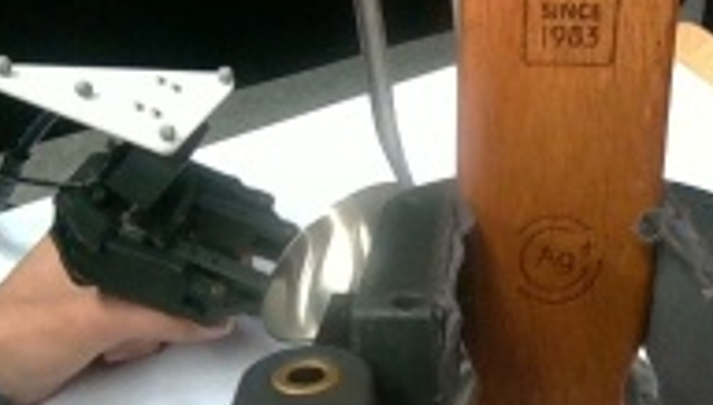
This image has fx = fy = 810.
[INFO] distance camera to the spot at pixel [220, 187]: 15.6 in.
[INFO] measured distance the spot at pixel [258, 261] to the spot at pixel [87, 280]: 3.6 in.
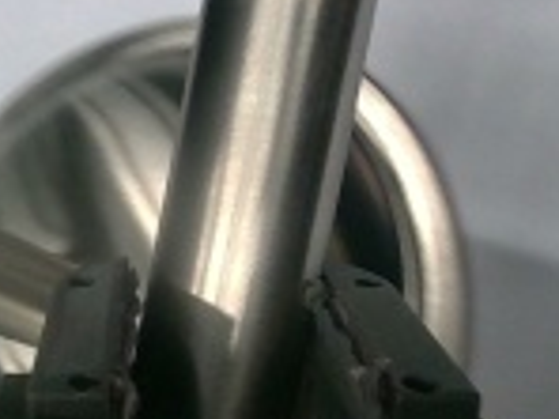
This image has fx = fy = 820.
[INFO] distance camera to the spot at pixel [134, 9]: 8.3 in.
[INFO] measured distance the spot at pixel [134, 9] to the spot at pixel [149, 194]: 2.3 in.
